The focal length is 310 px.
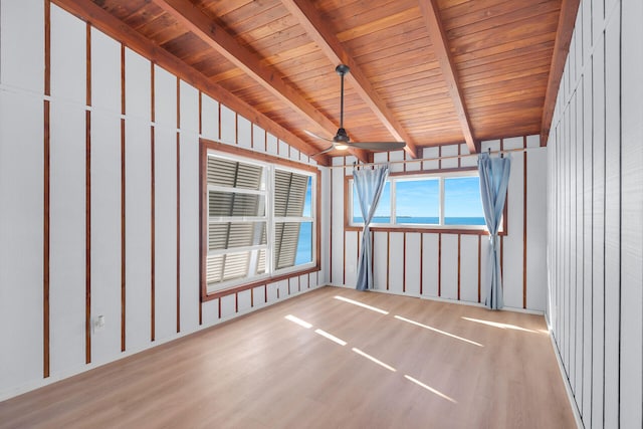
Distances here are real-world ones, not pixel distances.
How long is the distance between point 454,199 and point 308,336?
310 cm

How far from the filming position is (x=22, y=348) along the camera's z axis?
2359mm

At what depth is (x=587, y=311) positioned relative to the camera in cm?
183

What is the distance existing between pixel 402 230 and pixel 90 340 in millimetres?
4292

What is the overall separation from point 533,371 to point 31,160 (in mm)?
4507

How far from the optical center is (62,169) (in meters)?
2.56

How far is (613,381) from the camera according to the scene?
4.51ft

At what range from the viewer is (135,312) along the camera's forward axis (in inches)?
120

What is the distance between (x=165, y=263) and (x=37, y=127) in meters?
1.61

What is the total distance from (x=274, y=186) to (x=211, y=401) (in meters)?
3.14

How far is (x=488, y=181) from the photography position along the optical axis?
14.6 feet

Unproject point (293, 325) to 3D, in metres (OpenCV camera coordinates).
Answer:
(-0.34, 1.37, 3.84)

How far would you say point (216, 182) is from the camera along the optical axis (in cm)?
399

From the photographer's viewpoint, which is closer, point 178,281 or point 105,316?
point 105,316

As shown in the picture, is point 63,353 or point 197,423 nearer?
point 197,423

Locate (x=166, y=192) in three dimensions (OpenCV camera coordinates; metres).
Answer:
(-1.67, -0.24, 3.33)

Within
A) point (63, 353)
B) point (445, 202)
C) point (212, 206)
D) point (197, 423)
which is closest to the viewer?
point (197, 423)

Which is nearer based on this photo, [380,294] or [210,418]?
[210,418]

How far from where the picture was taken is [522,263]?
14.4ft

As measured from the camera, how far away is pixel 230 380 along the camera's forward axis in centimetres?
257

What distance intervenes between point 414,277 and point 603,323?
3658 mm

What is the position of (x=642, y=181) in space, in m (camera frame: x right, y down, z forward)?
(1.13, -0.12, 1.08)

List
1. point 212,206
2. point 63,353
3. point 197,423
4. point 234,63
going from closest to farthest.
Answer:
point 197,423, point 63,353, point 234,63, point 212,206
